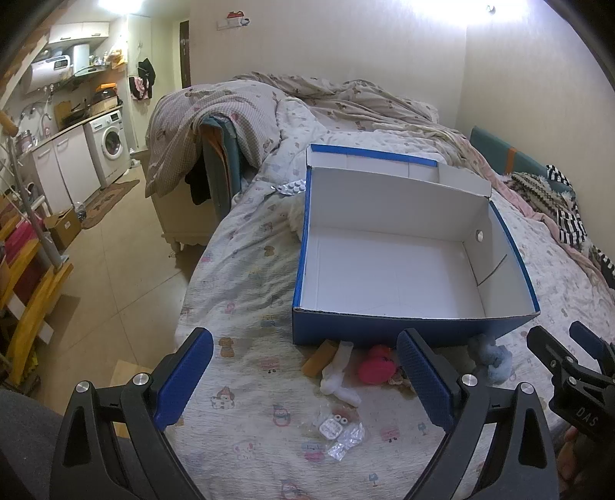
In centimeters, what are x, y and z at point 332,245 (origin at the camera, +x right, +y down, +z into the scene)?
(4.6, -2.8, 40.2)

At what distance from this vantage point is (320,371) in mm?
269

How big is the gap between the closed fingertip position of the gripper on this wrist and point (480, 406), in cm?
9.9

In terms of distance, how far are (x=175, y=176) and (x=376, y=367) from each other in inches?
27.18

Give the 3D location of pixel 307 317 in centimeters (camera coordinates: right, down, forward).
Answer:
(0.2, 5.2, 21.5)

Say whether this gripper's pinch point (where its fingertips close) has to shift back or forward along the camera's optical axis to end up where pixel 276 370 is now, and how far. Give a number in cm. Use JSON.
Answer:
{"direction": "forward", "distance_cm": 13.9}

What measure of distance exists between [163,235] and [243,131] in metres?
0.756

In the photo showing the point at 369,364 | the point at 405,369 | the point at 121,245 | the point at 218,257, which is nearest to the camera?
the point at 405,369

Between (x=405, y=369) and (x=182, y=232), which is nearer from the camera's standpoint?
(x=405, y=369)

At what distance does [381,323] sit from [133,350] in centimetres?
97.3

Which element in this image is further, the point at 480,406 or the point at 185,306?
the point at 185,306

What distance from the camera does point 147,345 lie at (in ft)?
2.470

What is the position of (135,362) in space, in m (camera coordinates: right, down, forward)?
(-0.664, 0.396, 0.692)

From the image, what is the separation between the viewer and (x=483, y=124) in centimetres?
114.5

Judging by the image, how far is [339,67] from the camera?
1.224 metres

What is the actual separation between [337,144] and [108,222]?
5.790 feet

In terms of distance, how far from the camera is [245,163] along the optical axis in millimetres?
626

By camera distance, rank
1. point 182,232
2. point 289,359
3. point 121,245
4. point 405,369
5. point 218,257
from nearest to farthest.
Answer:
point 405,369 → point 289,359 → point 218,257 → point 182,232 → point 121,245

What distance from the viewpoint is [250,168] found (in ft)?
2.146

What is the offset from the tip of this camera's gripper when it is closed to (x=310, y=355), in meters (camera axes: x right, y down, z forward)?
(0.007, 0.085, 0.156)

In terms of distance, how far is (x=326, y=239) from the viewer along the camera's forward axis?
1.344 ft

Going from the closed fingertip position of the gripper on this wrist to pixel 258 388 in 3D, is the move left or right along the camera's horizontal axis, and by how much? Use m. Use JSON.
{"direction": "left", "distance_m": 0.056}

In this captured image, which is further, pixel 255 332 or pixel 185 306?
pixel 185 306

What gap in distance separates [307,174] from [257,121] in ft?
1.227

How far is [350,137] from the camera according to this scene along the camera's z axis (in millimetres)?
931

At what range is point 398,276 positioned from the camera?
0.367m

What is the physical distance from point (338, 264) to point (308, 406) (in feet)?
0.726
